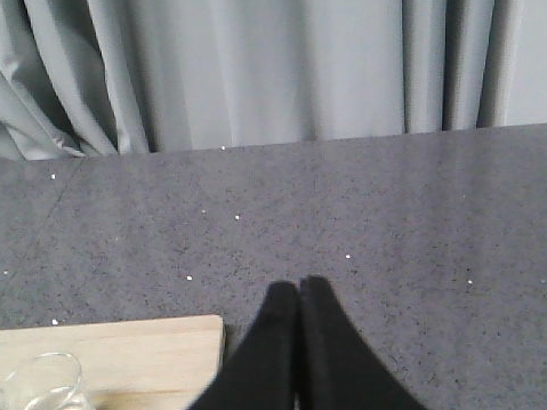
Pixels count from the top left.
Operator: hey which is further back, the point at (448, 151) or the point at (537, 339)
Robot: The farther one is the point at (448, 151).
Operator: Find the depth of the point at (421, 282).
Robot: It's 50.5 cm away.
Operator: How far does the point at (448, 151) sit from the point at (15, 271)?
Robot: About 50.4 cm, straight-line.
